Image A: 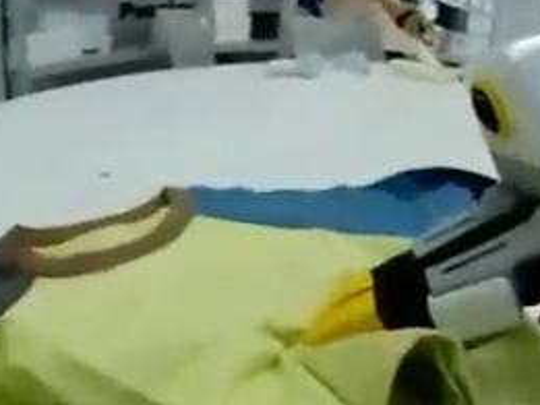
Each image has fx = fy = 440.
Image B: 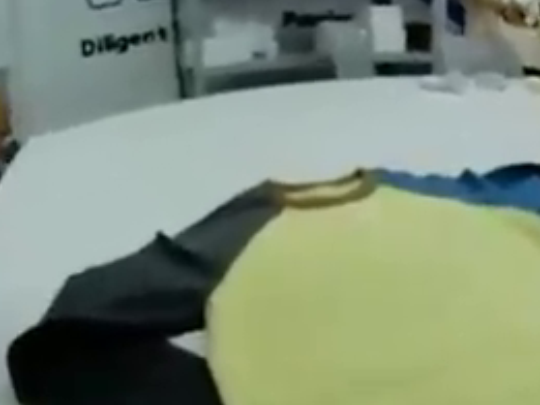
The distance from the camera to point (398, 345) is 26.2 cm.
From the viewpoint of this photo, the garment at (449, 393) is 22.1 cm away.
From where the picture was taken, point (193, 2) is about 195.9 cm away.
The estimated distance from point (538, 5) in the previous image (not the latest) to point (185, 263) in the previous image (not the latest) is 549.5 cm.
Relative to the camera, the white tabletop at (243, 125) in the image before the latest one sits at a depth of 55.6 cm.
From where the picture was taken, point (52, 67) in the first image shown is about 173.3 cm away.
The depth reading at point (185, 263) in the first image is 25.3 cm.
